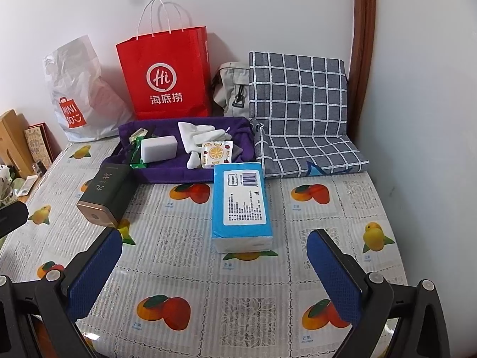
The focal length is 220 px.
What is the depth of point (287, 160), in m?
0.45
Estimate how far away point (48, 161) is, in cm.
83.7
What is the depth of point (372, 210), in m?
0.36
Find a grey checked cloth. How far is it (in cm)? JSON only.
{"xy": [298, 94], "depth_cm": 49.4}
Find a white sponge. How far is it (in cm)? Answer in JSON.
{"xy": [157, 148], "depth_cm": 48.2}
